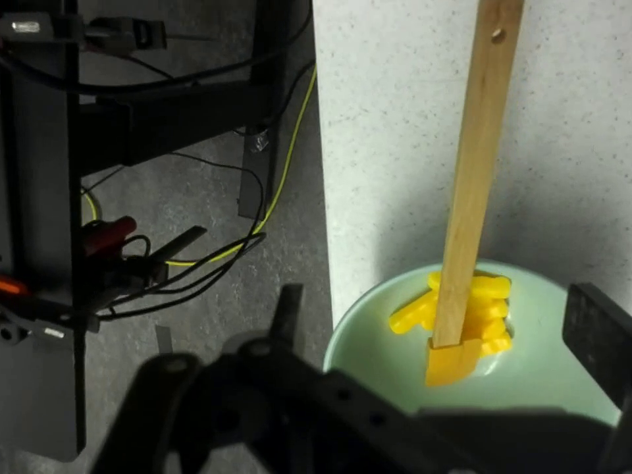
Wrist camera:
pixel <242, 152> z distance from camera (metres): 1.163
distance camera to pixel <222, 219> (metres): 1.245
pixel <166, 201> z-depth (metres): 1.266
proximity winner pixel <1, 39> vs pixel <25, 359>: pixel <1, 39>
